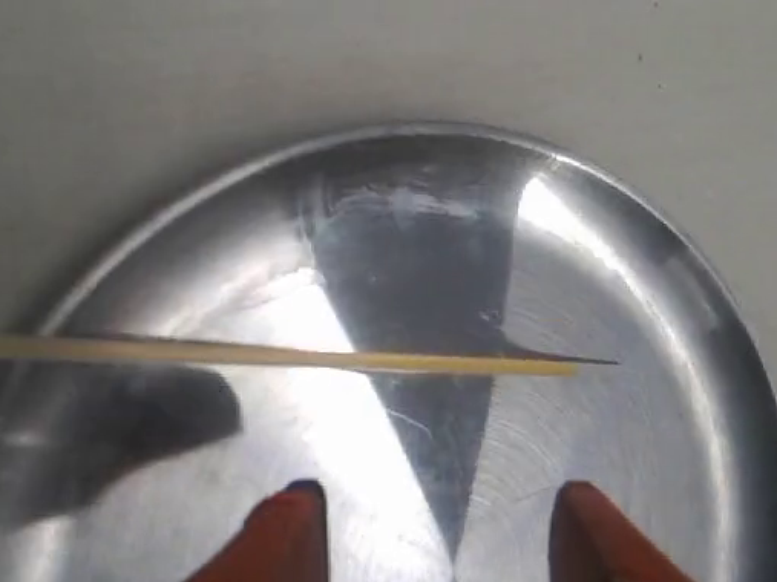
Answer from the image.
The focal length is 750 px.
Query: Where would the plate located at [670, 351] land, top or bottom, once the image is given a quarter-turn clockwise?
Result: bottom
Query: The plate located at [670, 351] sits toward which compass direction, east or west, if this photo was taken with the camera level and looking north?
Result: east
